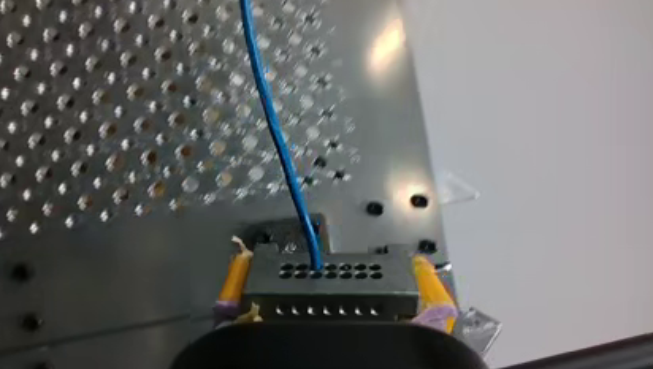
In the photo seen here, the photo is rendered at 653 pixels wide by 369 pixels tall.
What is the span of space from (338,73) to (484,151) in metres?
0.112

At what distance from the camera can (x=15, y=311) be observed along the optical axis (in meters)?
0.277

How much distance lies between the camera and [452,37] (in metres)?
0.321

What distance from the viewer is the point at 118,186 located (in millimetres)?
287

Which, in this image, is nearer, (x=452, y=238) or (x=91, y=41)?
(x=91, y=41)

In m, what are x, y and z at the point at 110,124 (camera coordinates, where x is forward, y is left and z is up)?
(0.287, 0.129, 0.036)

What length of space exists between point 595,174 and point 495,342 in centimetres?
13.7

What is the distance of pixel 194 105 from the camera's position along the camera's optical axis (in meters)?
0.294

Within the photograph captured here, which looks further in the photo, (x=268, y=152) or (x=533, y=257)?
(x=533, y=257)

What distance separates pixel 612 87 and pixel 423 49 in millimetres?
138

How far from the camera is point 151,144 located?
29.0 cm

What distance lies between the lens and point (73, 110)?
285mm

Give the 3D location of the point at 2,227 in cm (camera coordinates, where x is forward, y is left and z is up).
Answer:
(27.8, 18.9, -2.5)

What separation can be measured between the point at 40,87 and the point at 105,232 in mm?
93

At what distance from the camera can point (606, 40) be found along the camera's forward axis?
0.336m

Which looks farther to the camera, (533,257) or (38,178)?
(533,257)

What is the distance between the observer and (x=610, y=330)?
0.344 metres

